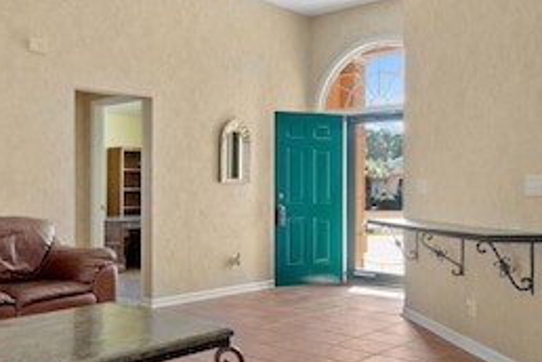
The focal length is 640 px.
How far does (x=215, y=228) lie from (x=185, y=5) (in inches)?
89.2

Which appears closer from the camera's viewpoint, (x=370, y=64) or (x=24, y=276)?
(x=24, y=276)

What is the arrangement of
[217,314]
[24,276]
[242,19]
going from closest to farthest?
[24,276]
[217,314]
[242,19]

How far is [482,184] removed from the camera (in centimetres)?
461

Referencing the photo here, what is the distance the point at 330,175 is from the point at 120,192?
2.92m

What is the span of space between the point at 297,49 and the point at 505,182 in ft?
13.1

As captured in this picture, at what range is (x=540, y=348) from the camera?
389cm

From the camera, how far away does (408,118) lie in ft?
19.0

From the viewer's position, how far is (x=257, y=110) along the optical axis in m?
7.18

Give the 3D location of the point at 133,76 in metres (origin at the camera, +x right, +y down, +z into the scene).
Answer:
(-1.29, -0.96, 5.76)

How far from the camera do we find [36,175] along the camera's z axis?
4.94m

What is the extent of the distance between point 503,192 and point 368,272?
3.76 m

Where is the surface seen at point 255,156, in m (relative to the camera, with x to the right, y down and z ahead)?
(-0.22, -0.26, 7.14)

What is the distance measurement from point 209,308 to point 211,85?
2.27 metres

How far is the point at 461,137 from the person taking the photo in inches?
194

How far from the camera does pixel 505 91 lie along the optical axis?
432 centimetres

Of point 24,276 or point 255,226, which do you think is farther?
point 255,226

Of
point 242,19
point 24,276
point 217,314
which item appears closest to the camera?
point 24,276

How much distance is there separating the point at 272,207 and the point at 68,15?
126 inches

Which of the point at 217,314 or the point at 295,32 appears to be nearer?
the point at 217,314

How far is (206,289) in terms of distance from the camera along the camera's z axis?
6.50 meters

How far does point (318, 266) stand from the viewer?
7614 mm

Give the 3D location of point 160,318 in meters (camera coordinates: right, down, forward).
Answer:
(-0.54, 0.66, 3.00)
